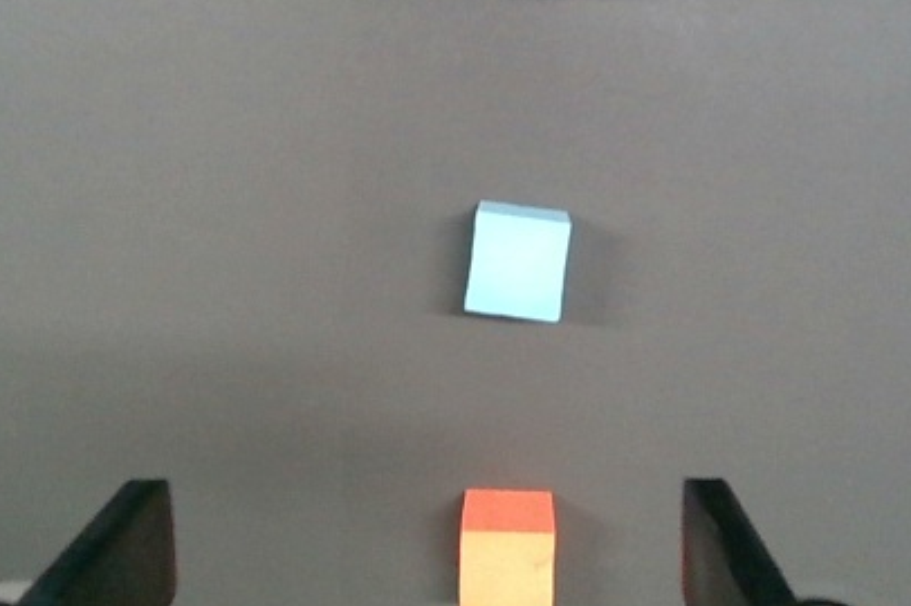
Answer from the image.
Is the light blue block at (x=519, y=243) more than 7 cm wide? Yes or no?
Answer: no
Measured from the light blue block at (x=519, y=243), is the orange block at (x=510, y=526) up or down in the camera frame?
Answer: down
